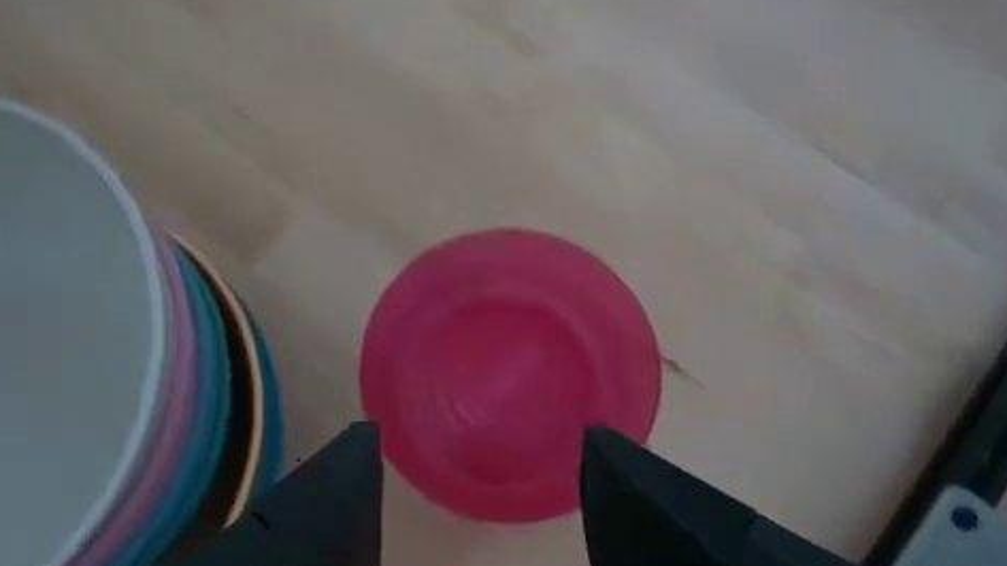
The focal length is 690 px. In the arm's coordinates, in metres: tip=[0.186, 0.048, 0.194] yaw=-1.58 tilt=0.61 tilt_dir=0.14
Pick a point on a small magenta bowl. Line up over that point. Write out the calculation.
Small magenta bowl: pixel (509, 373)
Going straight down, the gripper lands at: (482, 488)
Offset right in the image ≈ 0.014 m
Offset up in the image ≈ 0.051 m
Image right, in the arm's axes = (cos(yaw), sin(yaw)) = (cos(-1.58), sin(-1.58)) = (-0.009, -1.000)
Image up, in the arm's axes = (-sin(yaw), cos(yaw)) = (1.000, -0.009)
Move = offset right · image right + offset up · image up = 0.014 · (-0.009, -1.000) + 0.051 · (1.000, -0.009) = (0.051, -0.014) m
New position = tip + move = (0.186, 0.048) + (0.051, -0.014) = (0.237, 0.034) m
Length of the move = √(0.051² + (-0.014)²) = 0.053 m
Lined up before the move (within 0.02 m)? 0.053 ≥ 0.02, so no
